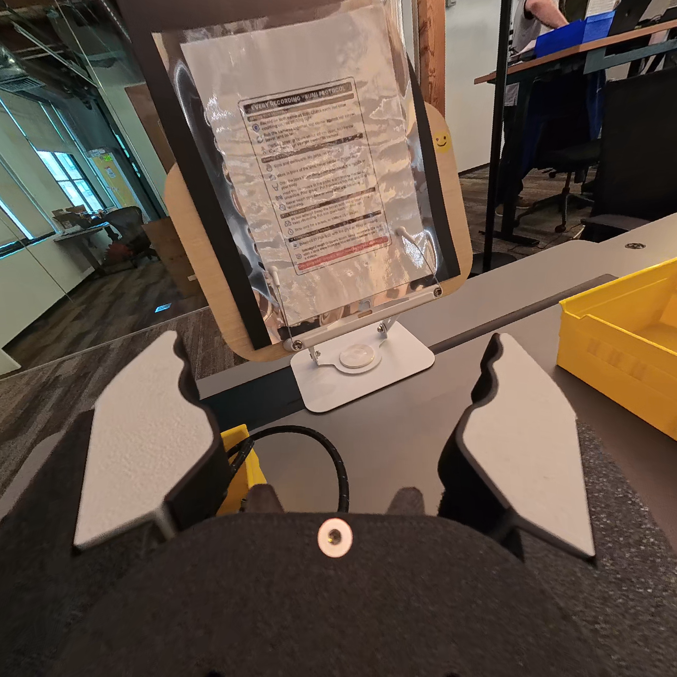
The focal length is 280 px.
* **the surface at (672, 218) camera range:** 73.9 cm.
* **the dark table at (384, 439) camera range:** 36.9 cm.
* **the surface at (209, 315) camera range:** 255.2 cm.
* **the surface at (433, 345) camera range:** 49.8 cm.
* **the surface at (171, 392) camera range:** 8.3 cm.
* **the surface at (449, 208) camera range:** 36.8 cm.
